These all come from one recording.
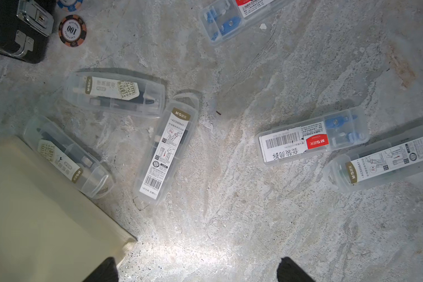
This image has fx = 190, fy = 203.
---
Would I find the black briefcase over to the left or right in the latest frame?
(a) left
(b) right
a
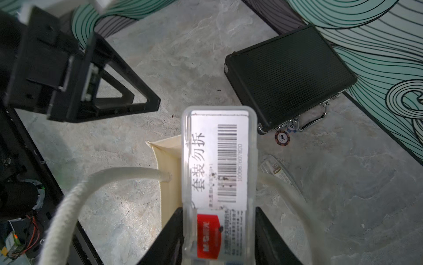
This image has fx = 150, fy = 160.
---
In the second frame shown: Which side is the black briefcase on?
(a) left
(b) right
b
